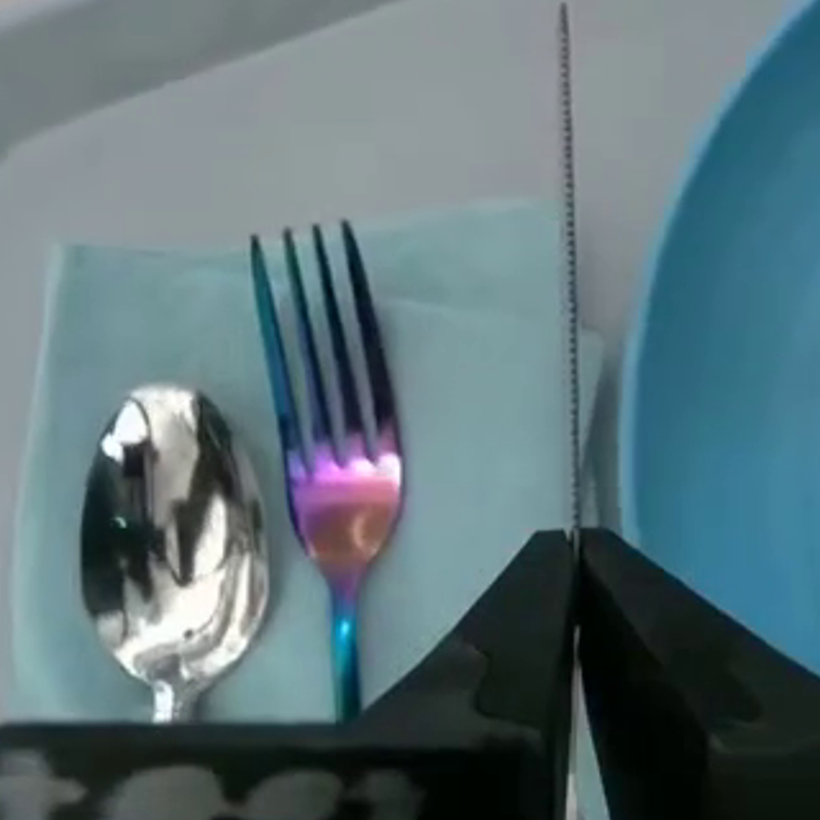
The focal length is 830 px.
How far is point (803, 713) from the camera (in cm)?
6.1
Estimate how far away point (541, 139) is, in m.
0.19
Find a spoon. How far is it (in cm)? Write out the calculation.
Pixel: (172, 531)
Opposite edges: (80, 553), (265, 553)
Size in the image = 265 − 80 = 185 px
Real size ≈ 3.6 cm
Distance from the camera = focal length × real size / size in the image = 830 × 3.6 / 185 = 16.2 cm
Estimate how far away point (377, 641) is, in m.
0.16
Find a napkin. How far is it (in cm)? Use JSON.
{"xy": [149, 321], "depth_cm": 18.3}
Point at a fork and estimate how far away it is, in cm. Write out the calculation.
Pixel: (342, 467)
Opposite edges: (287, 479), (401, 460)
Size in the image = √((401 − 287)² + (479 − 460)²) = 116 px
Real size ≈ 2.3 cm
Distance from the camera = focal length × real size / size in the image = 830 × 2.3 / 116 = 16.5 cm
